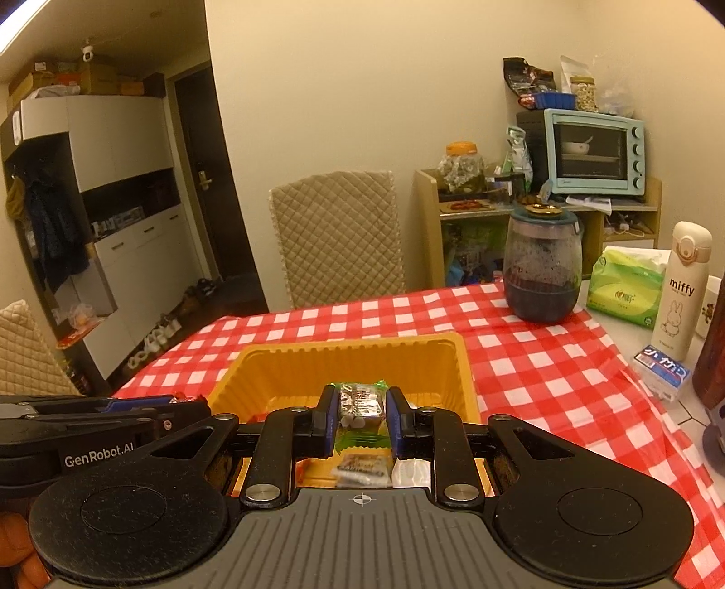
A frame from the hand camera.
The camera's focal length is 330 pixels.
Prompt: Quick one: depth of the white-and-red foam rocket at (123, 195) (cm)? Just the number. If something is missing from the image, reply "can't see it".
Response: can't see it

Prompt: What is the distance between the camera and the quilted chair at (338, 236) (cm)? Just the number. If something is missing from the image, reply "can't see it".
Response: 114.8

Prompt: Find a green tissue pack and give the pixel. If something is missing from the image, reply "can't see it".
Response: (628, 286)

